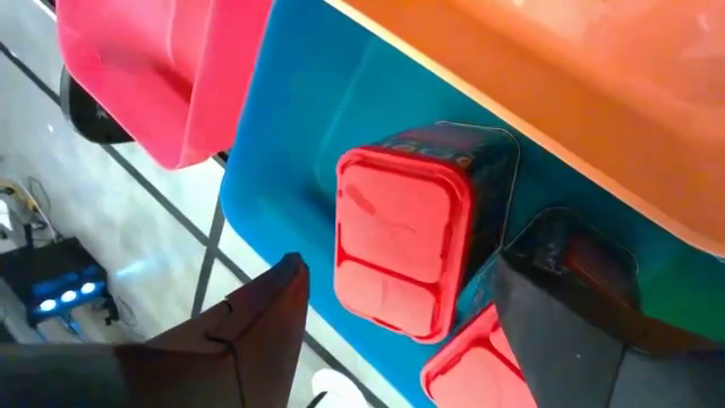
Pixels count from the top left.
The side of the image the glossy orange tray seen at (597, 73) must move toward to reach the red lid seen at (403, 192) is the left.
Considering only the image's vertical axis, the way the red lid seen at (403, 192) lies from the glossy orange tray seen at (597, 73) is down.
